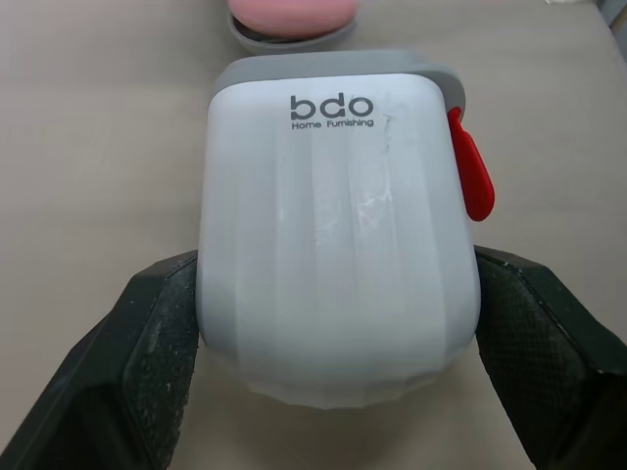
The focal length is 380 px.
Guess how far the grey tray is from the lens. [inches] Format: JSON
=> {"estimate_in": 6.6}
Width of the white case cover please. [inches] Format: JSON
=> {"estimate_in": 2.2}
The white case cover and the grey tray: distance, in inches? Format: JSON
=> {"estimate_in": 4.8}
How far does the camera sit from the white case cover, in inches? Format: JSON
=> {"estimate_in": 3.0}
